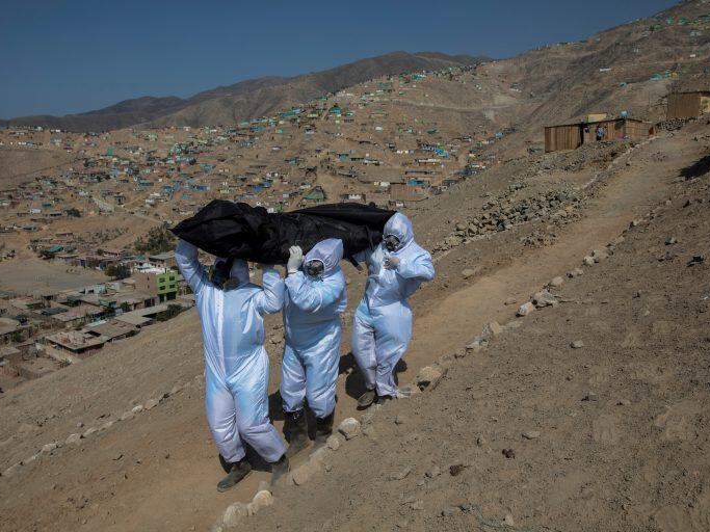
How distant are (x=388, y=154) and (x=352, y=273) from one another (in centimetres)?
4151

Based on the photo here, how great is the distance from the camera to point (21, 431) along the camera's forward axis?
24.8 feet

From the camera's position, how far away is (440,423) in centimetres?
335

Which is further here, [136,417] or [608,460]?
[136,417]

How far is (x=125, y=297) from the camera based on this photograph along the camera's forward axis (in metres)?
26.7

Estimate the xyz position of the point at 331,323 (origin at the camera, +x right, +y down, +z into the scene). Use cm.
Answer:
(-19, 45, 417)

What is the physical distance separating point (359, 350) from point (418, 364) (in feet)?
3.08

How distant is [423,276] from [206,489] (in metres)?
2.30

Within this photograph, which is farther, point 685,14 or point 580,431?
point 685,14

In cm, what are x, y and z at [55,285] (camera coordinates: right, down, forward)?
(-1823, 117, 3215)

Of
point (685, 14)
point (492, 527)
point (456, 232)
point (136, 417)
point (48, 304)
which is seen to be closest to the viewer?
point (492, 527)

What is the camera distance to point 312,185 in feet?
139

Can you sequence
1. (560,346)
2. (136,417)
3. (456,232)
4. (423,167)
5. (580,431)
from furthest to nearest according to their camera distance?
(423,167) > (456,232) > (136,417) > (560,346) > (580,431)

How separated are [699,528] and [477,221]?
922 cm

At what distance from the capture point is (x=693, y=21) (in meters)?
60.0

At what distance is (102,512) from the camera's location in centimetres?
376

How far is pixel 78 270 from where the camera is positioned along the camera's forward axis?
3639 centimetres

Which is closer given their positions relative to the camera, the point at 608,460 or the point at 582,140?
the point at 608,460

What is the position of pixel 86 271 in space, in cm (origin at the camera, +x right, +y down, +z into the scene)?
(-1823, 39, 3590)

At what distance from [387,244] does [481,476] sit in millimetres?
2194

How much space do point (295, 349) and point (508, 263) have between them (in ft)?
14.4

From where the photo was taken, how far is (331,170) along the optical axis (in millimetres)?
44012

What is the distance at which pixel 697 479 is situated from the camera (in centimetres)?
219
